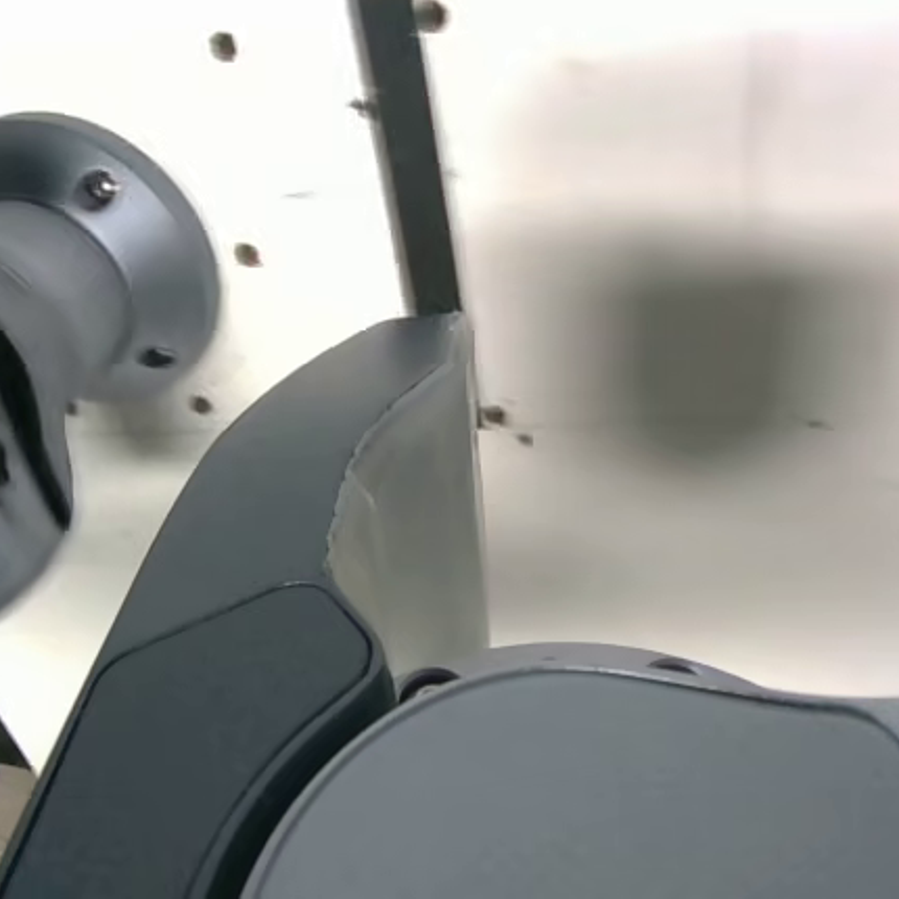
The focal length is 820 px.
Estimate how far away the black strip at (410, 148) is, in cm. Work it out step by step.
Real span ≈ 1.8 cm
Edges: (377, 154), (435, 145)
Span in pixels = √((435 - 377)² + (154 - 145)²) = 59 px
Distance from the camera = focal length × real span / span in pixels = 820 × 1.8 / 59 = 25.0 cm
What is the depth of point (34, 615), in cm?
40.9
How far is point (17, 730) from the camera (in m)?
0.468
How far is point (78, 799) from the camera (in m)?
0.061
